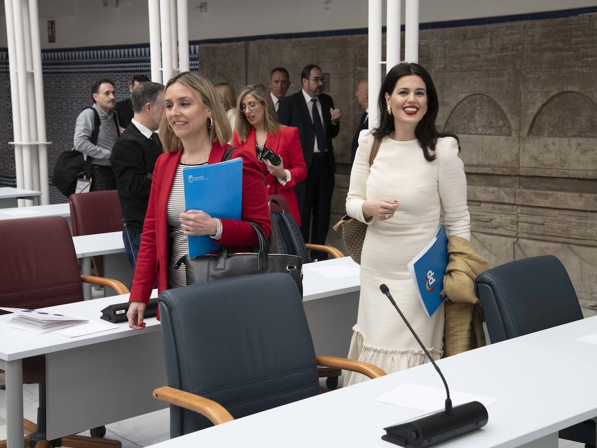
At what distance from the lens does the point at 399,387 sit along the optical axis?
7.46 feet

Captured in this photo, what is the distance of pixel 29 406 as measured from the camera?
167 inches

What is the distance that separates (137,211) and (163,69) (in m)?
2.29

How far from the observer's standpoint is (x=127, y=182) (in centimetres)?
413

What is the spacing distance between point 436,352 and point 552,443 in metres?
0.97

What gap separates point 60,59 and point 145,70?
94.6 inches

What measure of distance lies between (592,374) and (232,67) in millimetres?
7290

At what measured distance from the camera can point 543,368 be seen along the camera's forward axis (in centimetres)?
240

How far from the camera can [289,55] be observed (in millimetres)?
8492

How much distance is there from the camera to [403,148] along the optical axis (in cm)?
305

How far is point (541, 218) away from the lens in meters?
6.50

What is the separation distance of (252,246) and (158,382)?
770 mm

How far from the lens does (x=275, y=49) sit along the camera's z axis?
340 inches

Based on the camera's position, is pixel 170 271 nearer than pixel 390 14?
Yes

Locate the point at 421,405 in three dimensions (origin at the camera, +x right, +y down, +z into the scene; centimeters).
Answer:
(33, 48, 212)

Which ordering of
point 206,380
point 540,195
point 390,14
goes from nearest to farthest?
point 206,380 < point 390,14 < point 540,195

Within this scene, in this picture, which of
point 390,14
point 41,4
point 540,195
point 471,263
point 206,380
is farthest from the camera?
point 41,4

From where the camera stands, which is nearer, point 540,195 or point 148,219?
point 148,219

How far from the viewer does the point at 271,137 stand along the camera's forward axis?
18.1 ft

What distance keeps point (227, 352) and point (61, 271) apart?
1810mm

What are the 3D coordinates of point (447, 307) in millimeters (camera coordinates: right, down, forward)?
(570, 319, 3058)

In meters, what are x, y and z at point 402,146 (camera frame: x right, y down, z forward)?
(0.40, -0.29, 3.05)

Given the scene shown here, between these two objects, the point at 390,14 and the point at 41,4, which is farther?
the point at 41,4
